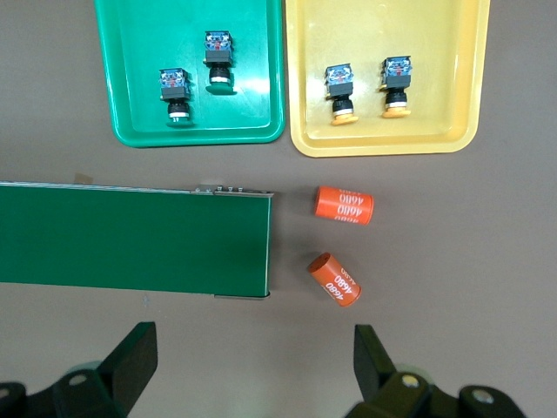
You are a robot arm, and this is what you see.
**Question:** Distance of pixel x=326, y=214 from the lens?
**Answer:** Close to 0.508m.

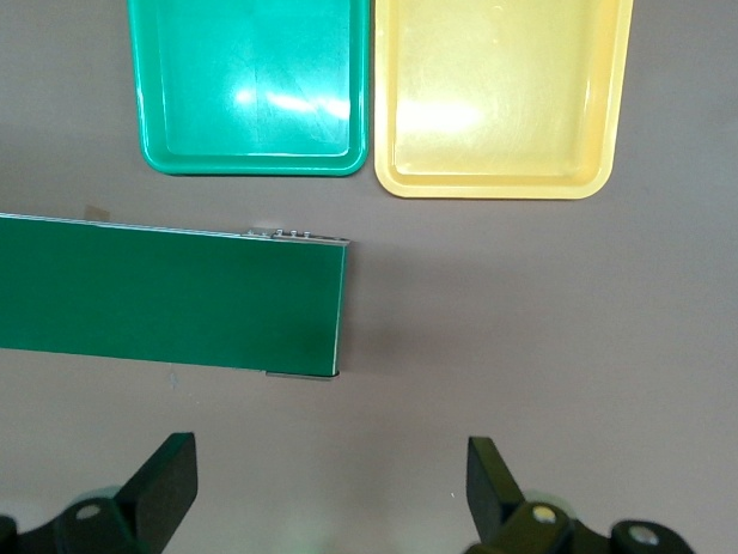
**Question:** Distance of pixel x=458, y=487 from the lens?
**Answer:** Close to 0.634m.

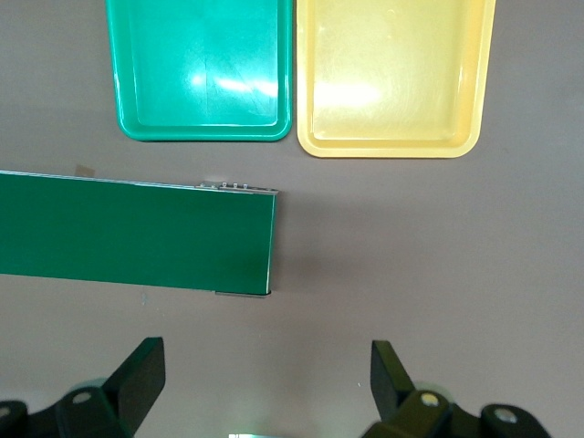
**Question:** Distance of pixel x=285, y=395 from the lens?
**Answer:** Close to 0.642m.

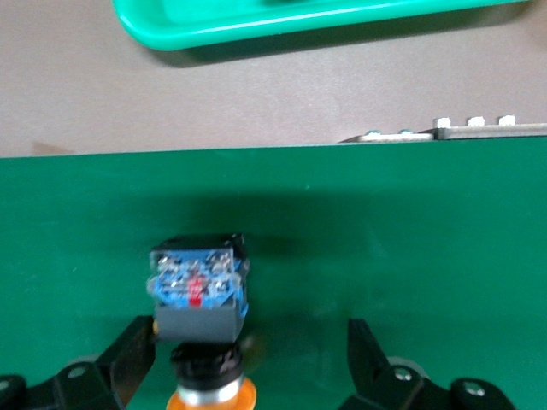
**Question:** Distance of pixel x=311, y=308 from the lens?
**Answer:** Close to 0.152m.

